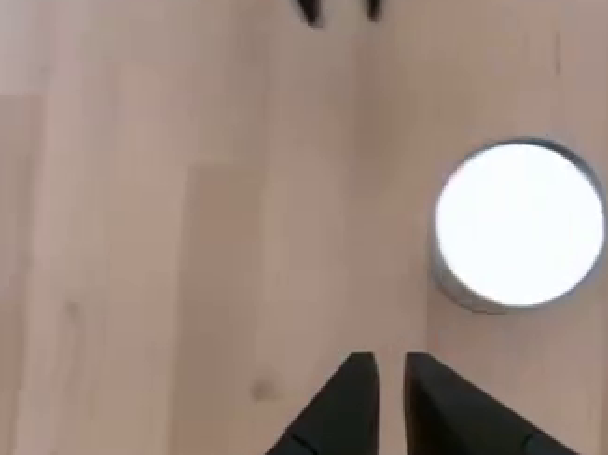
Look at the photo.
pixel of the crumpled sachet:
no crumpled sachet in this image
